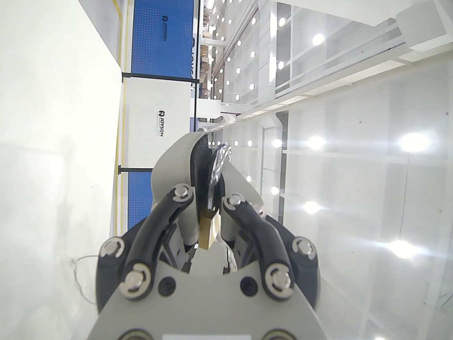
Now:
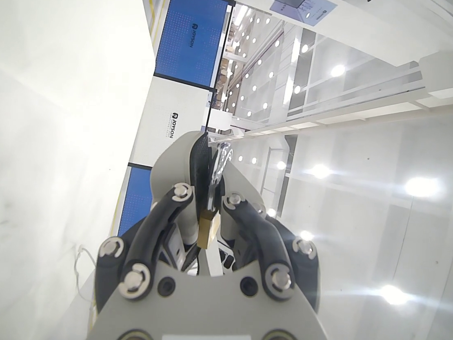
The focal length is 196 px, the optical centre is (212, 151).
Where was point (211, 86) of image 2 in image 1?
[193, 77]
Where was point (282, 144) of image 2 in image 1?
[275, 122]
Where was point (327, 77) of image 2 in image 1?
[309, 47]
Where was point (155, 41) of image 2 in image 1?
[127, 41]
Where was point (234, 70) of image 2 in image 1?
[215, 55]
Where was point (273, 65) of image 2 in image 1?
[253, 43]
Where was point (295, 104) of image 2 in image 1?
[281, 80]
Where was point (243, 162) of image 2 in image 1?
[240, 146]
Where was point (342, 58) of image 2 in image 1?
[320, 25]
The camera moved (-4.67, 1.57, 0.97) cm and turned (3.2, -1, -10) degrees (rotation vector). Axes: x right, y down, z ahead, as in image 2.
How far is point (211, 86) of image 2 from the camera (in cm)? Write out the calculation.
Same point in image 1: (193, 77)
Lens distortion: small
Corrected for the turn = (193, 77) rotated by (-3.2, 1, 10) degrees = (209, 87)
Disparity in x = 209 − 211 = -2 px, too small to triangulate
Depth ≈ 301.0 cm
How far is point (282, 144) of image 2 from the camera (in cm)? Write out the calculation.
Same point in image 1: (275, 122)
Lens distortion: small
Corrected for the turn = (275, 122) rotated by (-3.2, 1, 10) degrees = (282, 145)
Disparity in y = 145 − 144 = 1 px, too small to triangulate
Depth ≈ 1010.6 cm
